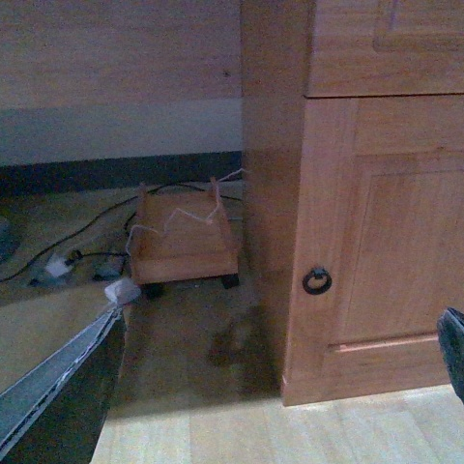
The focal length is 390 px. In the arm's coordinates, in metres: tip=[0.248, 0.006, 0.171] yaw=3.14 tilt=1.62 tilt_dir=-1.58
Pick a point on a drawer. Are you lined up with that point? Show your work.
Drawer: at (376, 47)
Going straight down, the gripper lands: below the picture
Offset right in the picture ≈ 0.120 m
Offset up in the picture ≈ 0.336 m
Picture right, in the arm's axes = (cos(yaw), sin(yaw)) = (cos(3.14), sin(3.14)) = (-1.000, 0.002)
Picture up, in the arm's axes = (-sin(yaw), cos(yaw)) = (-0.002, -1.000)
Move = offset right × picture right + offset up × picture up = 0.120 × (-1.000, 0.002) + 0.336 × (-0.002, -1.000) = (-0.121, -0.336) m
New position = tip + move = (0.248, 0.006) + (-0.121, -0.336) = (0.127, -0.330) m
Length of the move = √((-0.121)² + (-0.336)²) = 0.357 m
Lined up (within 0.02 m)? 0.357 ≥ 0.02, so no
